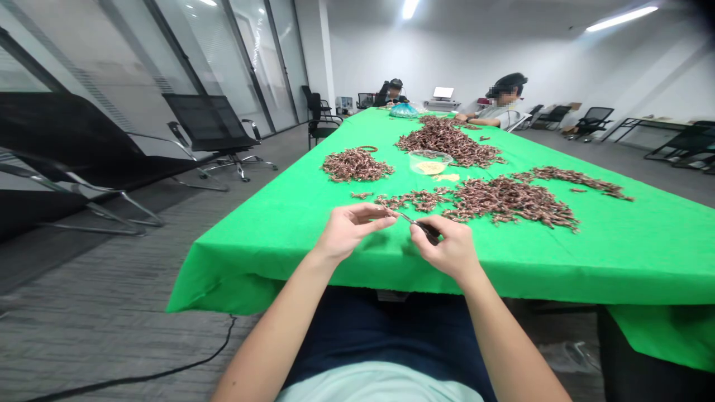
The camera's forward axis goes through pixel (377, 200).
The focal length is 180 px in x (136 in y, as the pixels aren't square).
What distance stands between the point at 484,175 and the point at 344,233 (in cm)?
55.7

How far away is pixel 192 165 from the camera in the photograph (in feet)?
5.984

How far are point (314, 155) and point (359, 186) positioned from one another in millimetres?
292

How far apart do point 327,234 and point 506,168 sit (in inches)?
28.42

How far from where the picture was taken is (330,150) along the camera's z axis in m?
0.686

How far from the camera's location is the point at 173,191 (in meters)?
1.484

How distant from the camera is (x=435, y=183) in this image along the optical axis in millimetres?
516

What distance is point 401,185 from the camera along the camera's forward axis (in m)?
0.490

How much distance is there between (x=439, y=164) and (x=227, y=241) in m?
0.593

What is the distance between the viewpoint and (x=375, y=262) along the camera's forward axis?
30.1 centimetres

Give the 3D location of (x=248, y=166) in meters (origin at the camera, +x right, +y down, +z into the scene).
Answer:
(-1.437, -0.507, 1.975)

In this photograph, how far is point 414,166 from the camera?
1.929 feet

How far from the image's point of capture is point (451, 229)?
247 millimetres

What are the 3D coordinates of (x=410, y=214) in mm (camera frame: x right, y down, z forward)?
(75, 41, 387)

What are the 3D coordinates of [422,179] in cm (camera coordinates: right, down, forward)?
(14.0, -8.5, 53.8)

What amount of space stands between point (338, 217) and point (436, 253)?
154mm

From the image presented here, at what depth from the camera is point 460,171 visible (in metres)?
0.616

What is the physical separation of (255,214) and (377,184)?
29.1cm
